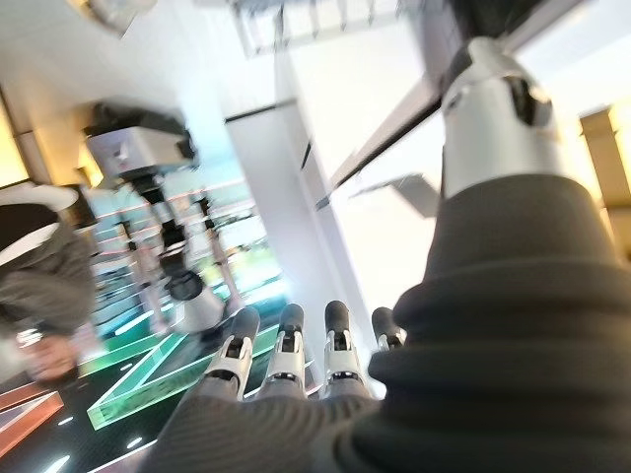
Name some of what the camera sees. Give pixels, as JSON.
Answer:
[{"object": "person", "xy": [39, 276]}]

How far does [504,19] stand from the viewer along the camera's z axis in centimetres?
29.1

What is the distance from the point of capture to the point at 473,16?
0.320 meters
